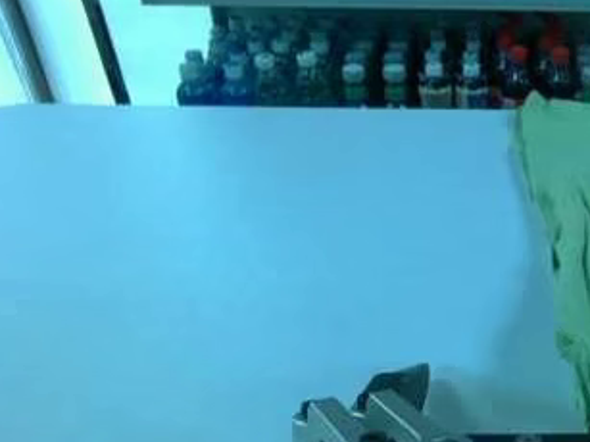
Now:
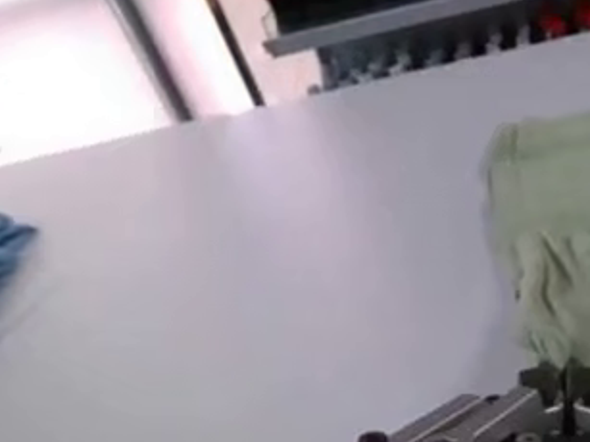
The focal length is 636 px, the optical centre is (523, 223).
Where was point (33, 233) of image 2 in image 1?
out of view
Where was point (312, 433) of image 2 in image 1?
out of view
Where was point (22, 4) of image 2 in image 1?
out of view
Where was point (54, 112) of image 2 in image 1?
out of view
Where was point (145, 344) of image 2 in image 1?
out of view
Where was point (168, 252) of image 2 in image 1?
out of view
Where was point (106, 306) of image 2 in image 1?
out of view
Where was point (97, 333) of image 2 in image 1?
out of view
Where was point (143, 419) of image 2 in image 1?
out of view
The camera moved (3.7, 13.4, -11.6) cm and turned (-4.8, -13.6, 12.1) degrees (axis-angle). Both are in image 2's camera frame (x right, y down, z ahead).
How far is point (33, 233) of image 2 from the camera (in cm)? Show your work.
Match in image 1: out of view, so can't triangulate
Estimated depth ≈ 55.9 cm
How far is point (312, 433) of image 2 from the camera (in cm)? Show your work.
Match in image 1: out of view, so can't triangulate
Estimated depth ≈ 29.1 cm
